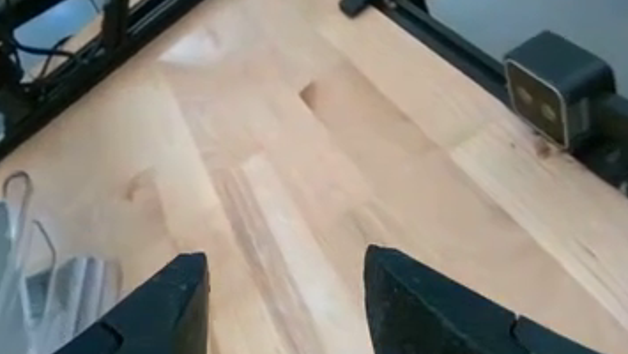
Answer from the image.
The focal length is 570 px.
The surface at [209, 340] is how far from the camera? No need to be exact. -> 35 centimetres
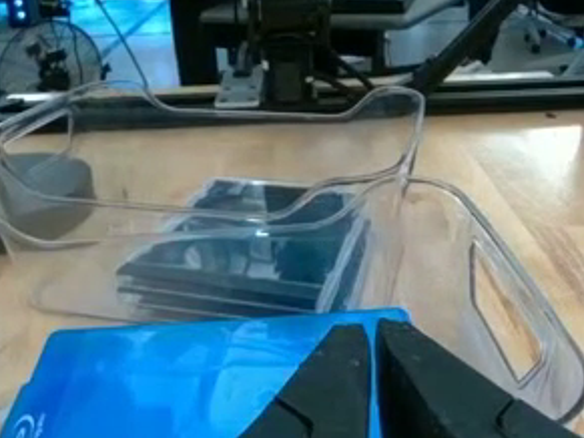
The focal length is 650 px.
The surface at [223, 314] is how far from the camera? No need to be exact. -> 39 centimetres
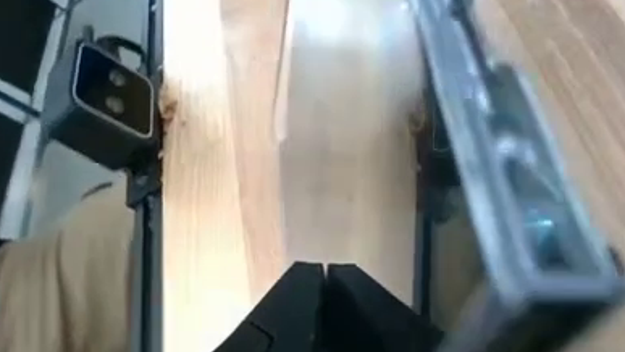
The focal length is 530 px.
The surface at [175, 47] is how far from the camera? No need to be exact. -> 30 centimetres
